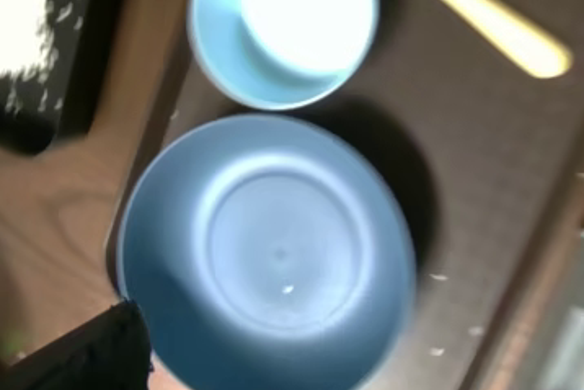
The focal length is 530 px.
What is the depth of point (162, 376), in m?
0.42
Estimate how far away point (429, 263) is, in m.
0.38
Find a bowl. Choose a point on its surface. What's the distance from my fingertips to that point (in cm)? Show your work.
Where the fingertips would meet: pixel (365, 345), depth ≈ 9.5 cm
Bowl: pixel (265, 258), depth ≈ 39.3 cm
Forward = object depth − fingertip depth = 39.3 − 9.5 = 29.8 cm
Right of the fingertips ≈ -7.5 cm
Down from the fingertips ≈ 4.5 cm
Straight-line distance = √(forward² + right² + down²) = √(29.8² + (-7.5)² + 4.5²) = 31.1 cm
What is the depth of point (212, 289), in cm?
40.2
